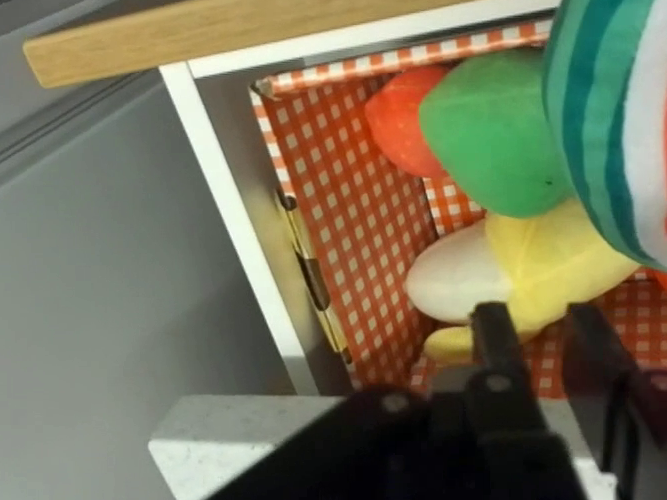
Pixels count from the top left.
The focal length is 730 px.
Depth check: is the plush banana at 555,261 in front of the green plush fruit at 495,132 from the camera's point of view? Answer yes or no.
No
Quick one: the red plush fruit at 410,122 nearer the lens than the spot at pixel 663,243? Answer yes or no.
No
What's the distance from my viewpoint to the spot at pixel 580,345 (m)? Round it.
Estimated at 0.15m.
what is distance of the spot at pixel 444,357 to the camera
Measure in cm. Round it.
I'd estimate 34cm.
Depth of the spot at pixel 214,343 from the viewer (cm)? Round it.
Its depth is about 49cm.
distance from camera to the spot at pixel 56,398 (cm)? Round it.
That's 38cm.
